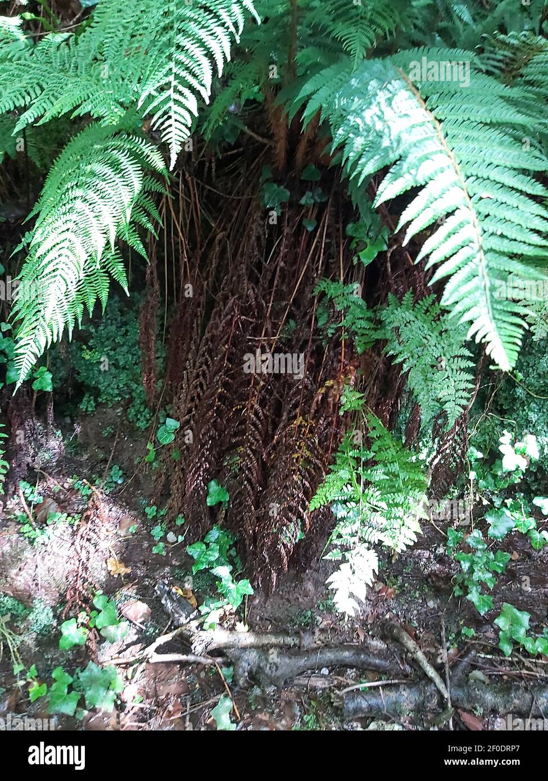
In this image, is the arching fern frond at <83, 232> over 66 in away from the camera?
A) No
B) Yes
A

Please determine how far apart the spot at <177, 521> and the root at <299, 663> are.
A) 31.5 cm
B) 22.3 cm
A

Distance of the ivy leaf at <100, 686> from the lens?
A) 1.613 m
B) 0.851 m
B

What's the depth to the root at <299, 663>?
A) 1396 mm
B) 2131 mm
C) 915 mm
C

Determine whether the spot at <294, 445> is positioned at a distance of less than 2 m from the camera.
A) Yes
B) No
A

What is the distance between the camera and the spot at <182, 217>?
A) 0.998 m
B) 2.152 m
A

